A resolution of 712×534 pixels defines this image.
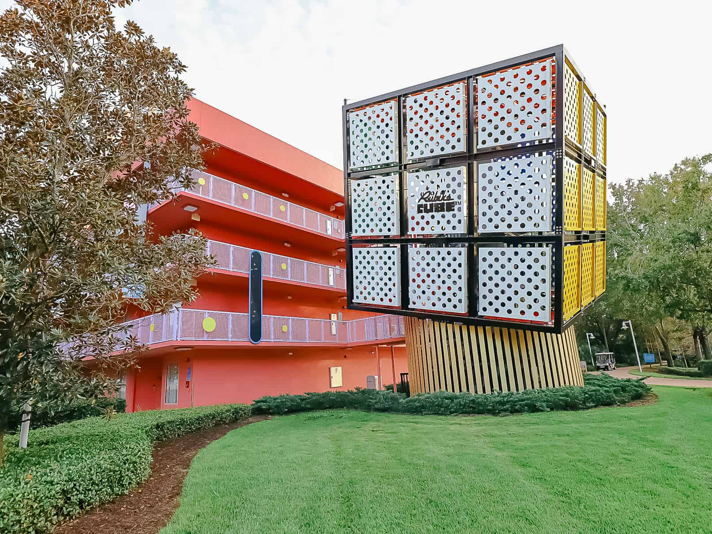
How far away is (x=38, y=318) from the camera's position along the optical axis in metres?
6.35

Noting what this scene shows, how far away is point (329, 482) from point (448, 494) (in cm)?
159

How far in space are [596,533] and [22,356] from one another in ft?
22.9

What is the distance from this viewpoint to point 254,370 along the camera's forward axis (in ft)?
60.4

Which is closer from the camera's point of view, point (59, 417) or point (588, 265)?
point (588, 265)

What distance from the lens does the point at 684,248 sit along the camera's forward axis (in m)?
21.3

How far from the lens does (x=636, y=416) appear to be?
8.70m

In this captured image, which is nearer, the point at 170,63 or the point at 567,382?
the point at 170,63

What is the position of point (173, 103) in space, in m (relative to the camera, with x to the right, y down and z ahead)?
(-3.15, -2.84, 8.05)

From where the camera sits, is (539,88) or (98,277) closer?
(98,277)

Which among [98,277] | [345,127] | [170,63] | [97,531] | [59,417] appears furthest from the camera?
[59,417]

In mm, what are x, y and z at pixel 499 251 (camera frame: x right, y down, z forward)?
(3100, -340, 9866)

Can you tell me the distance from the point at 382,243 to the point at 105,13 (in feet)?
23.5

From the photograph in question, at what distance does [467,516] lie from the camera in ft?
15.9

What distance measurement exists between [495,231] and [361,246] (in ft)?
11.8

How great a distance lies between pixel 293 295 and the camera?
836 inches

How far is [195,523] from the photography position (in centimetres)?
513

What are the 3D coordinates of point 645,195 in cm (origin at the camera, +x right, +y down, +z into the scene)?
(1954, -484, 3074)

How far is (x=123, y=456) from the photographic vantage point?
6.68 m

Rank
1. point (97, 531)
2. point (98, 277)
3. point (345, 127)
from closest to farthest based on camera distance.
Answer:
1. point (97, 531)
2. point (98, 277)
3. point (345, 127)

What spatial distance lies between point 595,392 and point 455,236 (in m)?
4.80

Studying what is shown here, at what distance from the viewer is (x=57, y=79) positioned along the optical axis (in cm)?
716

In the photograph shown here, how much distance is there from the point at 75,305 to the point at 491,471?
6356mm
